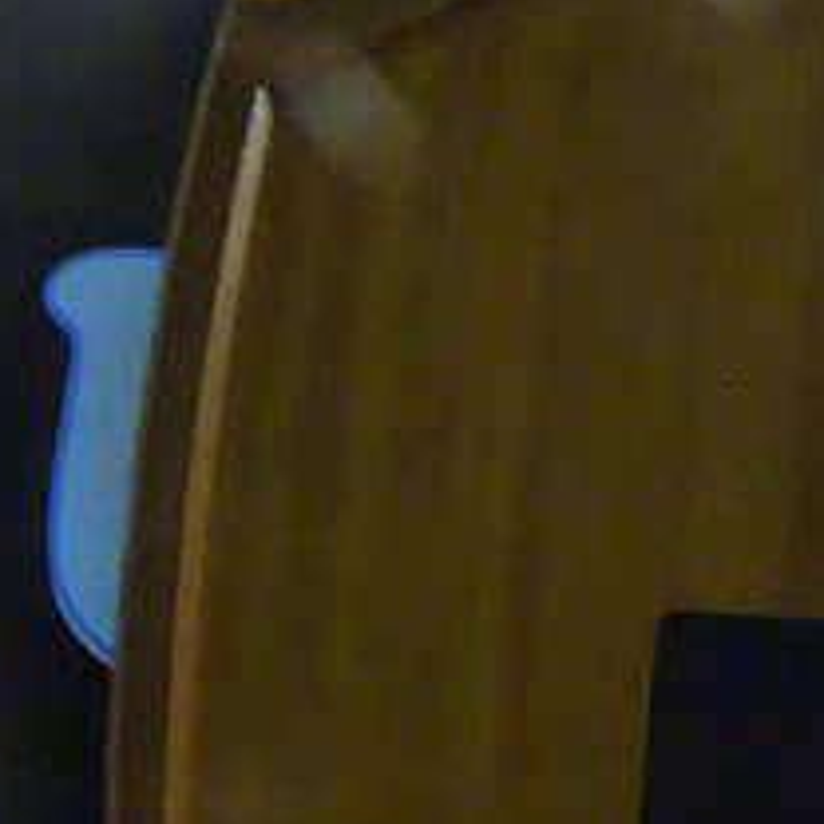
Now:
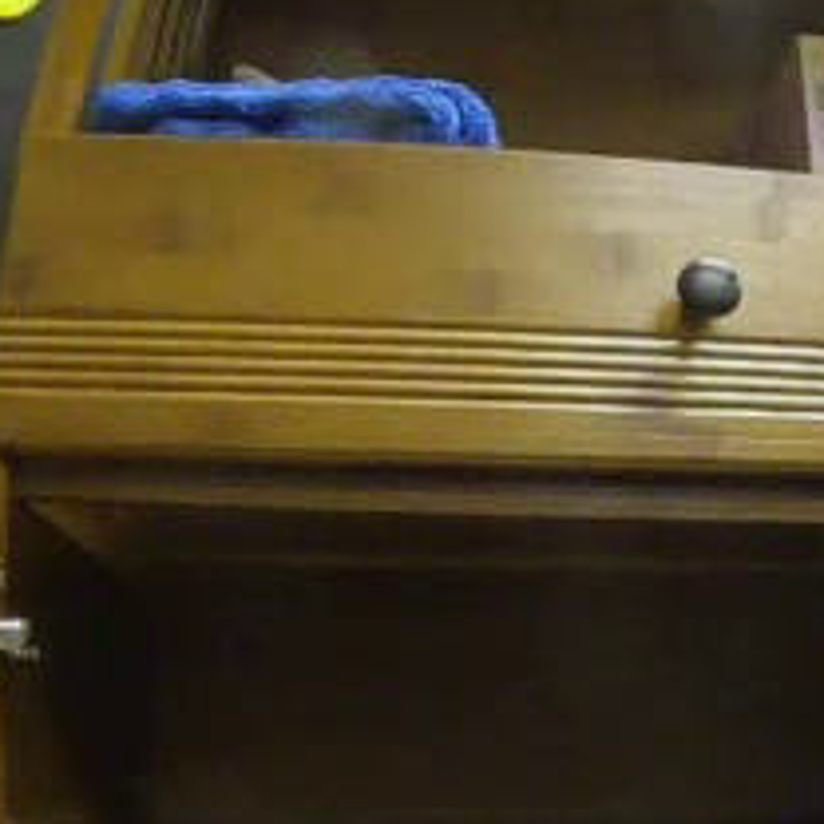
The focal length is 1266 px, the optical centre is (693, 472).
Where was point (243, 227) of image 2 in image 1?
out of view
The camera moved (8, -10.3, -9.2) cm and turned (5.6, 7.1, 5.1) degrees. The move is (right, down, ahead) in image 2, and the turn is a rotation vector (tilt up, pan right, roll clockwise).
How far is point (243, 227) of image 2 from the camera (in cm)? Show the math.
Same point in image 1: out of view, so can't triangulate
Estimated depth ≈ 48.3 cm
